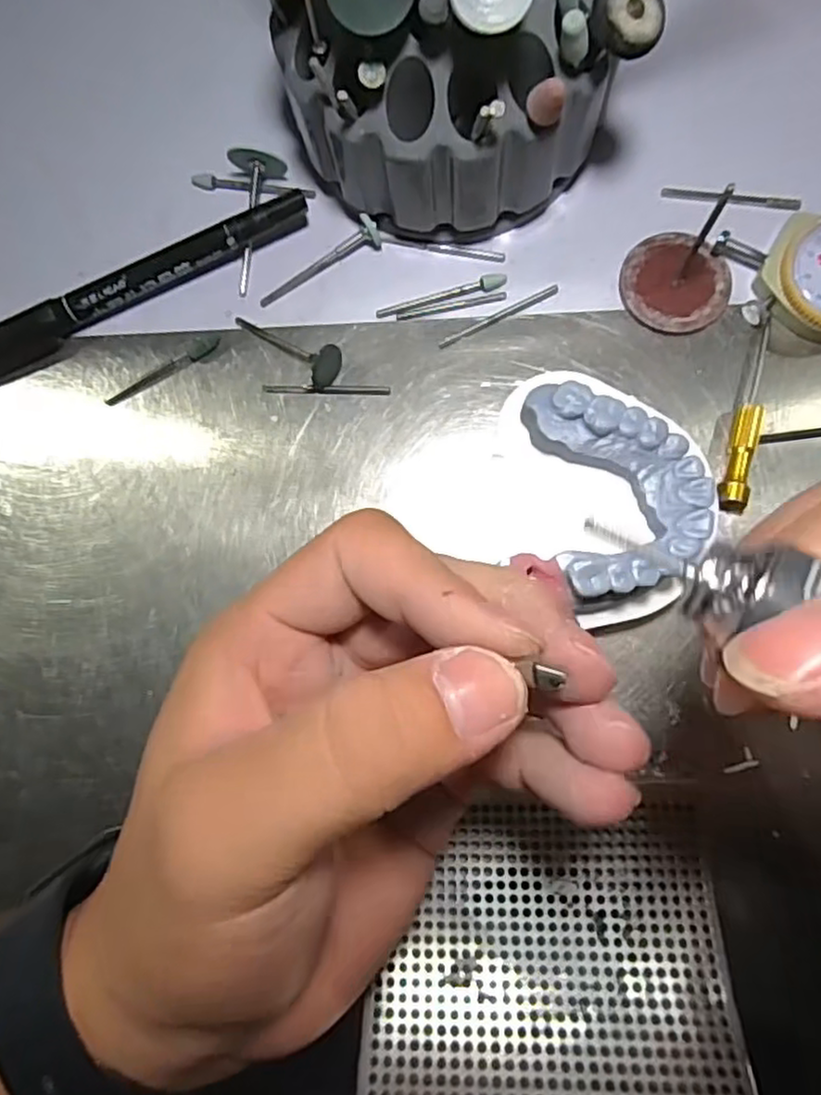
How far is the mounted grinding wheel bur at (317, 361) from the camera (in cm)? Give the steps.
Opposite edges: (236, 317), (322, 392)
True size ≈ 3.9 cm
Apparent size = sqrt((322 - 236)^2 + (392 - 317)^2) = 114 px
Focal length ≈ 680 px
Distance = focal length * true size / apparent size = 680 * 3.9 / 114 = 23.3 cm
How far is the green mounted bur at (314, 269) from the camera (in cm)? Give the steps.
Opposite edges: (263, 307), (370, 217)
True size ≈ 4.7 cm
Apparent size = sqrt((370 - 263)^2 + (307 - 217)^2) = 140 px
Distance = focal length * true size / apparent size = 680 * 4.7 / 140 = 22.8 cm
